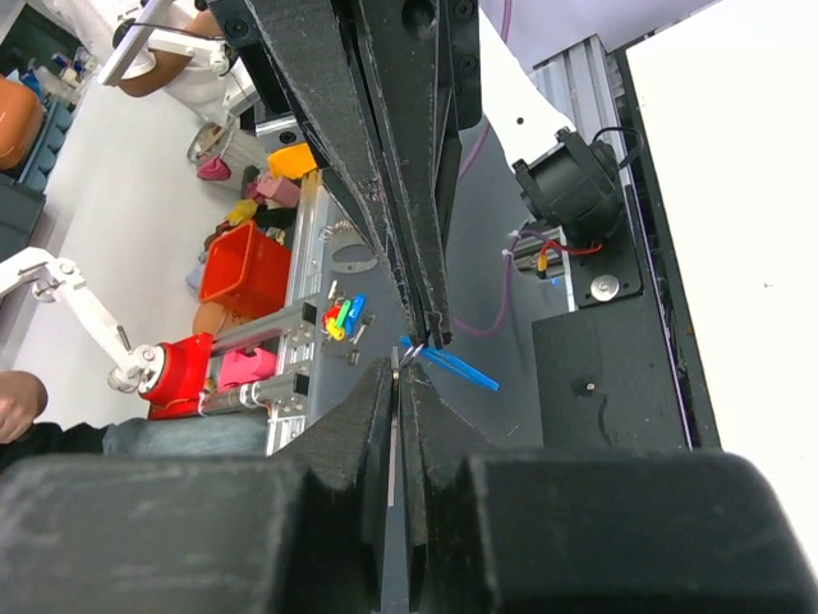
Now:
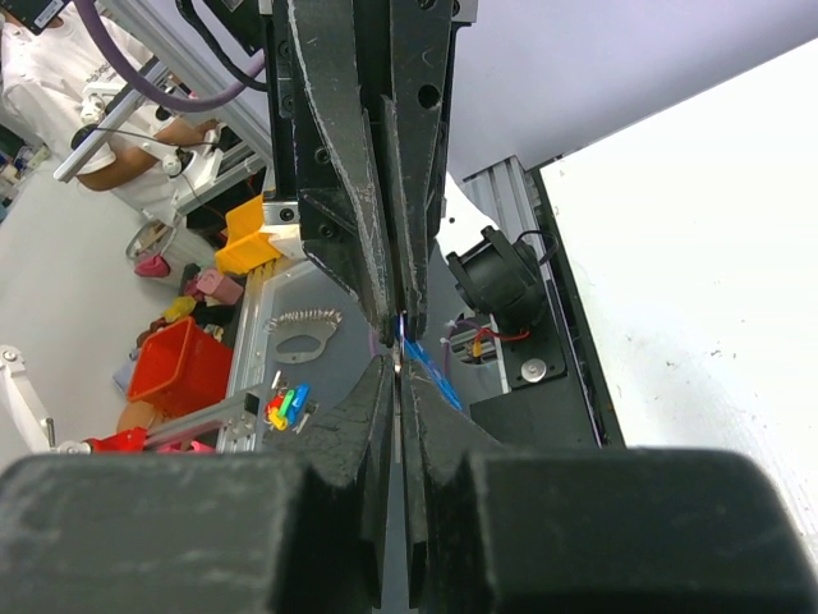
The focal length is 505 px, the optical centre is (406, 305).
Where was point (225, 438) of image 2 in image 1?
[286, 345]
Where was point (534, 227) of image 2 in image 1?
[615, 122]
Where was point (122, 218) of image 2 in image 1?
[180, 120]
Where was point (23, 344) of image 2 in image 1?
[103, 248]
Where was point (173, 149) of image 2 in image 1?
[217, 44]
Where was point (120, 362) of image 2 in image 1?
[191, 265]
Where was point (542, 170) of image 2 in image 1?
[628, 52]
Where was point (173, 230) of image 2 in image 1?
[229, 132]
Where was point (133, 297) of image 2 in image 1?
[198, 201]
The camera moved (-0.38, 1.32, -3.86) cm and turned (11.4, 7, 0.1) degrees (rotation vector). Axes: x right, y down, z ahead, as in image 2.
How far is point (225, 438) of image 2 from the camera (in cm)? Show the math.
In image 1: (286, 345)
Lens distortion: small
Without the rotation = (286, 345) rotated by (-11.4, -7, -0.1) degrees = (213, 453)
Disparity in y = 453 - 438 = 15 px
Pixels from centre = 453 - 305 = 148 px
Depth = (focal length * move down - pixels from centre * move ahead) / disparity = (505 * 1.32 - 148 * (-3.86)) / 15 = (666.6 - (-571.28)) / 15 = 1237.88 / 15 = 82.5 cm
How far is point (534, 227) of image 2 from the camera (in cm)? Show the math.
In image 1: (615, 122)
Lens distortion: small
Without the rotation = (615, 122) rotated by (-11.4, -7, -0.1) degrees = (537, 234)
Disparity in y = 234 - 227 = 7 px, too small to triangulate
Estimated depth ~ 70.4 cm
